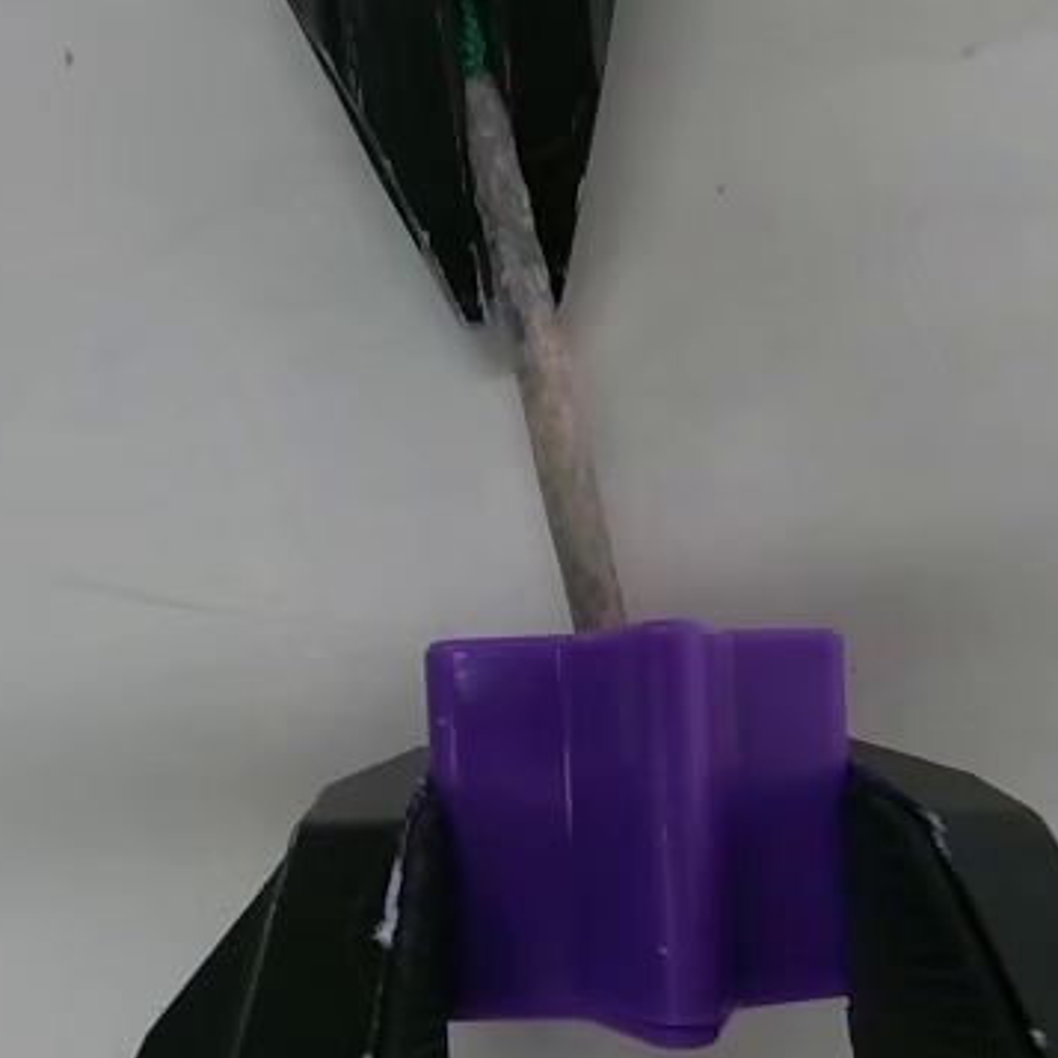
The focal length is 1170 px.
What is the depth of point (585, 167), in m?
0.10
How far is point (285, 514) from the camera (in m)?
0.10
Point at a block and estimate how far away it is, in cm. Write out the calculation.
Location: (635, 822)
Edges: (634, 627), (650, 1042)
Span in the image = √((650 - 634)² + (1042 - 627)²) = 415 px
True span ≈ 2.9 cm
Depth = focal length × true span / span in the image = 1170 × 2.9 / 415 = 8.2 cm
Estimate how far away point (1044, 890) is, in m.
0.07
